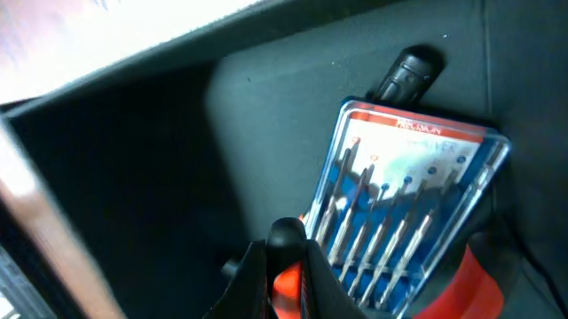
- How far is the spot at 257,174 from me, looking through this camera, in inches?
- 7.1 inches
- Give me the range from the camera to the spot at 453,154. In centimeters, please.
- 13.3 centimeters
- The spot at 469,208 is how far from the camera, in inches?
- 5.5 inches
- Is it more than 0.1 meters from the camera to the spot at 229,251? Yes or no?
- yes
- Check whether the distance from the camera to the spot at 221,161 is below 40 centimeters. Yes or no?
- yes
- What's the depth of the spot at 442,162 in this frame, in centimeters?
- 13.6 centimeters
